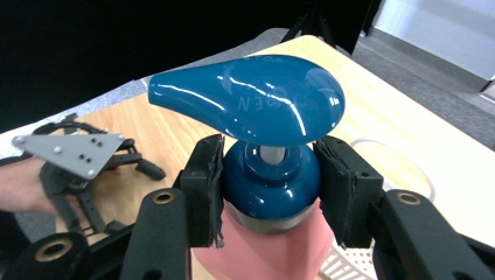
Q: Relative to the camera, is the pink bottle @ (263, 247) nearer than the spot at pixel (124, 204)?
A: yes
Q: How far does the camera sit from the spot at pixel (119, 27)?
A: 111.7 centimeters
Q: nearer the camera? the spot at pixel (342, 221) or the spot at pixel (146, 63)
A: the spot at pixel (342, 221)
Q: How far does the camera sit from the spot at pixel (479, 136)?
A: 117.6 centimeters
